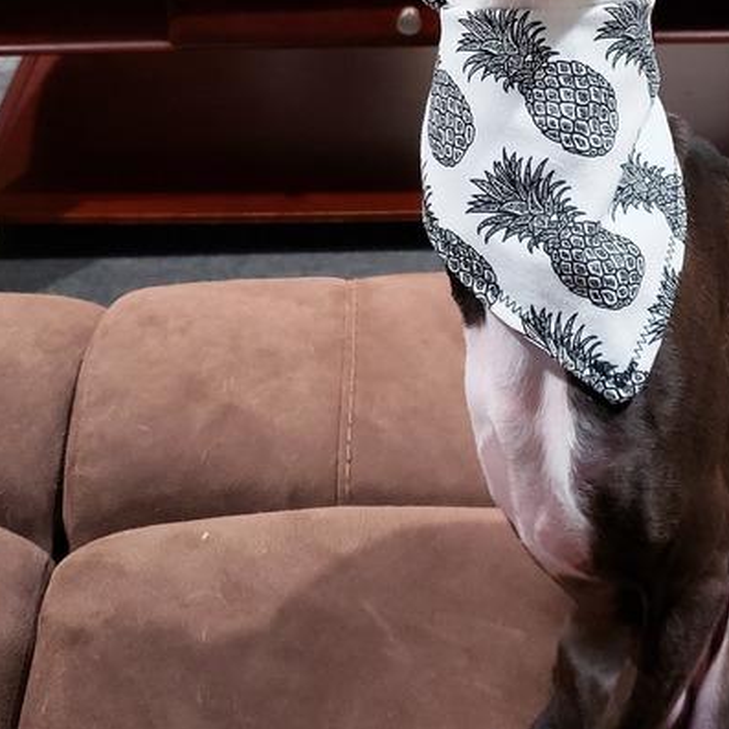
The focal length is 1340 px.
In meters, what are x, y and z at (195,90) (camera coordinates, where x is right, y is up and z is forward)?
(-0.29, 0.47, 2.28)

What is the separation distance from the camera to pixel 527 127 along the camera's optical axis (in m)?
0.76

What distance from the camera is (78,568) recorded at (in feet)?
3.75

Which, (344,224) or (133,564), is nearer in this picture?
(133,564)

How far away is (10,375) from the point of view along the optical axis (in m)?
1.30

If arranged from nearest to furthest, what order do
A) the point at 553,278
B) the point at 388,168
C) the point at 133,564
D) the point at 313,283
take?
the point at 553,278
the point at 133,564
the point at 313,283
the point at 388,168

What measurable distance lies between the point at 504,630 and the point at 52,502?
44 cm

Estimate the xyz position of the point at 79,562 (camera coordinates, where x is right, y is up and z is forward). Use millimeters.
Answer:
(-238, -164, 1149)

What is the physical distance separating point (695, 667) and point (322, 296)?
0.61 m

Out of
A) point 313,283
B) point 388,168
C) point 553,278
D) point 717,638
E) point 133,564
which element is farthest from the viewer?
point 388,168

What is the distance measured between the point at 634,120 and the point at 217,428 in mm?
592

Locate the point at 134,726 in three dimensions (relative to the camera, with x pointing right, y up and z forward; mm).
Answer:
(-169, -266, 1026)

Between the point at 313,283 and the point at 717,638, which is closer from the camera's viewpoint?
the point at 717,638

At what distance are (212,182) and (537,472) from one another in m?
1.31

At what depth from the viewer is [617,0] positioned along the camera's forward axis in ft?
2.46

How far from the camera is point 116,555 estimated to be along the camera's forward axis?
1146 mm

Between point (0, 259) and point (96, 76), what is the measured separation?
407mm

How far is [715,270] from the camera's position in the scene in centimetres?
85

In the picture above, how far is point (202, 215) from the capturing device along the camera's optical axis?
2018mm

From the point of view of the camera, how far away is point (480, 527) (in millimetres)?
1151

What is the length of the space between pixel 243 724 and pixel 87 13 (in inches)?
43.4

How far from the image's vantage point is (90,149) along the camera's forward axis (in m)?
2.15
